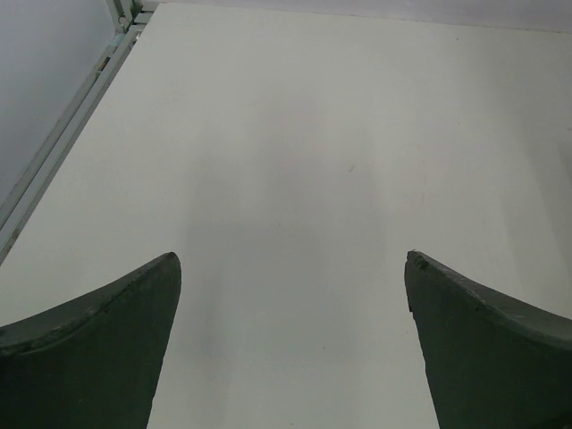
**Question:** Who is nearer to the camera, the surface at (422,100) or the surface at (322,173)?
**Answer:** The surface at (322,173).

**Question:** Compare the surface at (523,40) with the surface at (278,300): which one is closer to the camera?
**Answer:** The surface at (278,300).

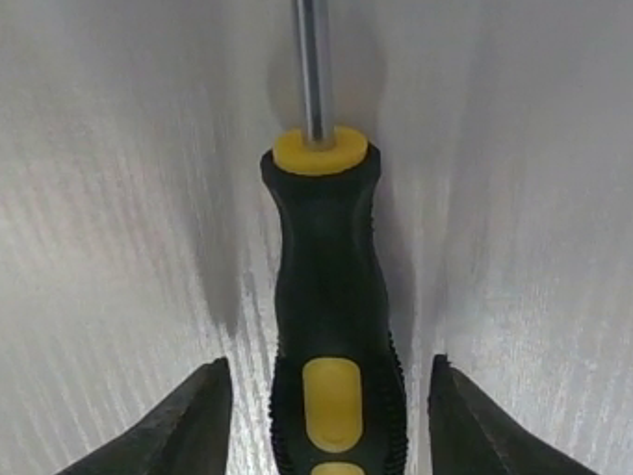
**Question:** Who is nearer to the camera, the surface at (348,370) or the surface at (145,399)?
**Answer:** The surface at (348,370).

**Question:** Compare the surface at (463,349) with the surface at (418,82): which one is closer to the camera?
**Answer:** The surface at (418,82).

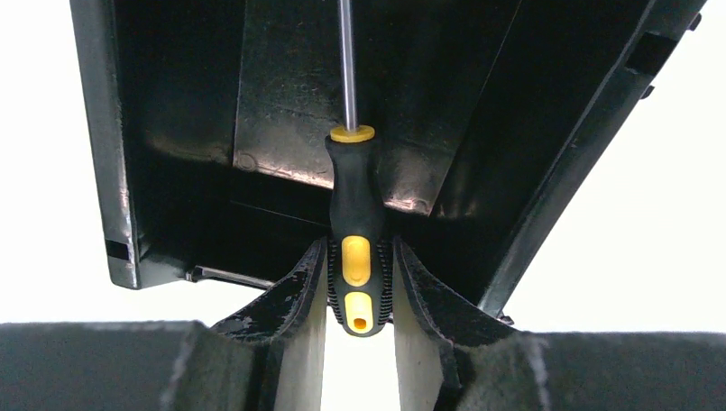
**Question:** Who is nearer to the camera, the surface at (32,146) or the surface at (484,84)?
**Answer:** The surface at (484,84).

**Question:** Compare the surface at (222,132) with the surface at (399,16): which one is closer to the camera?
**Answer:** The surface at (399,16).

